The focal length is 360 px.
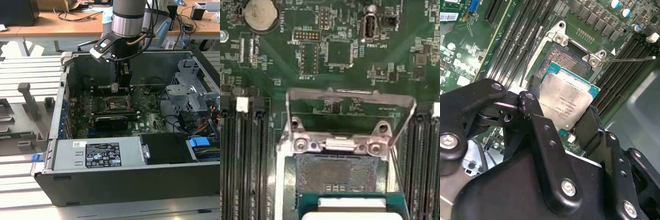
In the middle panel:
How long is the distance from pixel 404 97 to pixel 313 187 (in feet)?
0.266

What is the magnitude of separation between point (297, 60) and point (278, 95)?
0.081 ft

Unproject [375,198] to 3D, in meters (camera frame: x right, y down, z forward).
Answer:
(0.020, 0.039, 0.156)

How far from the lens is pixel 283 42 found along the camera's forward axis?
22.2cm

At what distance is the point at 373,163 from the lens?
0.746 feet

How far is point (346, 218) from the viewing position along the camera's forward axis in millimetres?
148

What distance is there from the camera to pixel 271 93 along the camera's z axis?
0.225 m

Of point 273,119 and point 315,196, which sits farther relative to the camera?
point 273,119

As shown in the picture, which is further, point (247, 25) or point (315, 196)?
point (247, 25)

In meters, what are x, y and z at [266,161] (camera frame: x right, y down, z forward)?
(-0.040, 0.033, 0.227)

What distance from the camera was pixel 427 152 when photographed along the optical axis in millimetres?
228

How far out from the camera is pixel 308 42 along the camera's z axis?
22.3 cm

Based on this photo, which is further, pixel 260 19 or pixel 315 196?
pixel 260 19

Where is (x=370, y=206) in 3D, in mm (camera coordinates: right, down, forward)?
(17, 41, 153)

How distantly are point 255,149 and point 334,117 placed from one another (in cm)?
5.4

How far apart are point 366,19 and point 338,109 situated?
0.058 metres

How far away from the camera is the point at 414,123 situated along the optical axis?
0.226 meters

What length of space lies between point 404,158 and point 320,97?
0.066 metres

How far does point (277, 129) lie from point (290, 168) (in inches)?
1.03

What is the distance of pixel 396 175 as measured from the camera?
23.0 centimetres

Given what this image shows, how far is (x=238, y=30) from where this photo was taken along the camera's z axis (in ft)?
0.723
